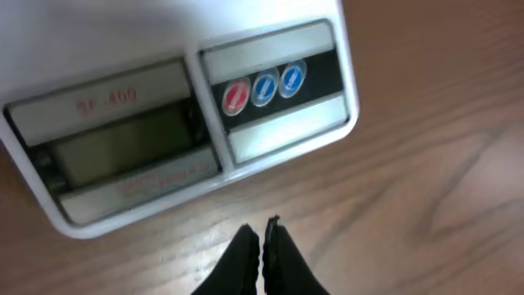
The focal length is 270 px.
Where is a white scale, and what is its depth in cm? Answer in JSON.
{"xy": [169, 94], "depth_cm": 11.2}
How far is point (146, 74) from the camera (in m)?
0.108
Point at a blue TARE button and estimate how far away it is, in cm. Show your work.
Position in the image: (293, 74)
Edges: (284, 98), (300, 60)
Apparent span = √((300 - 284)² + (98 - 60)²) = 41 px
True span ≈ 2.0 cm
Depth = focal length × true span / apparent span = 270 × 2.0 / 41 = 13.2 cm
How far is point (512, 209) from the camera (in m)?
0.211
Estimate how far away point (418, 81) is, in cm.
17.4
